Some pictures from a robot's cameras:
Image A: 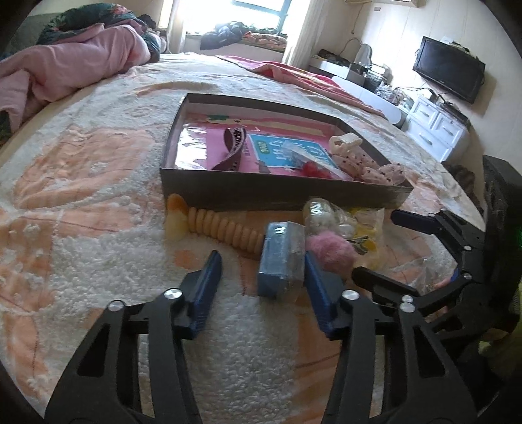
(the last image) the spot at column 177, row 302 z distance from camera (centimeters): 7
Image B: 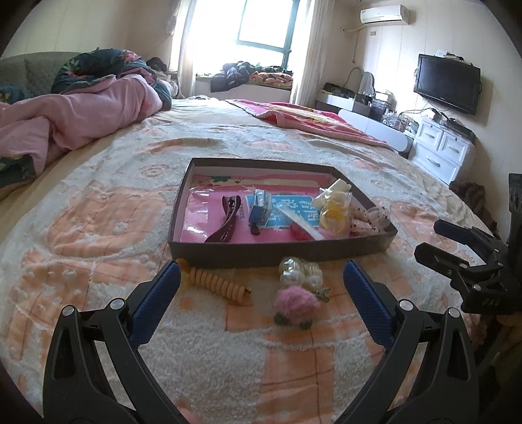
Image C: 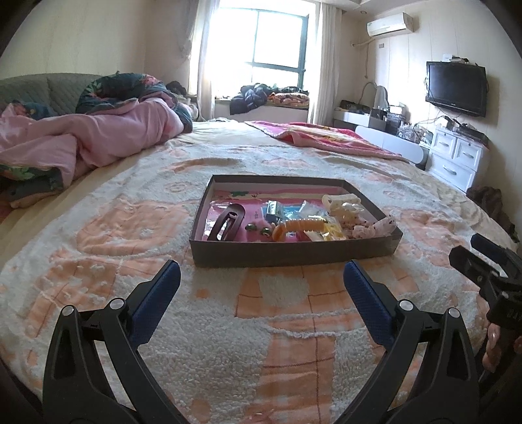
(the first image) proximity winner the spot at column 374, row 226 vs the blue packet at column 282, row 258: blue packet at column 282, row 258
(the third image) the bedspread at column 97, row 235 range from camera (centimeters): 25
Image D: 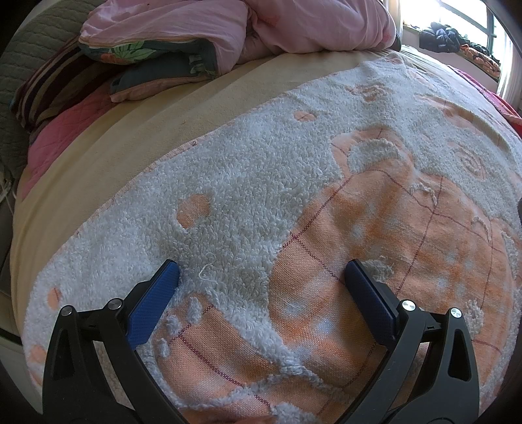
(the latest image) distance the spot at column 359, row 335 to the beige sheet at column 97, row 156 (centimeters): 28
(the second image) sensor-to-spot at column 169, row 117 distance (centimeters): 82
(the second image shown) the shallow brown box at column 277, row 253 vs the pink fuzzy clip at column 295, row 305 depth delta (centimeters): 6
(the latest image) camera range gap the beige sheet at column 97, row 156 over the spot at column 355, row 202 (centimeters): 6
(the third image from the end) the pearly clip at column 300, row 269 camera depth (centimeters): 18
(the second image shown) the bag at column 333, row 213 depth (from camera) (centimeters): 27
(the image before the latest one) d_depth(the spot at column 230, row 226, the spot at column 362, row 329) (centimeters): 12
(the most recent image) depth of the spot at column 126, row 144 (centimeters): 18
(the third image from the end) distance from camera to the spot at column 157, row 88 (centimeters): 92
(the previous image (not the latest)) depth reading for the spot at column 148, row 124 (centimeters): 69
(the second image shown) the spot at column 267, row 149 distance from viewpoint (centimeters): 55
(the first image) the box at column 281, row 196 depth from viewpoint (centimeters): 16
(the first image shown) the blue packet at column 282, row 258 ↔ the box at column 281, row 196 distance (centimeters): 7
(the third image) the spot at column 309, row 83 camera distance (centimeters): 267
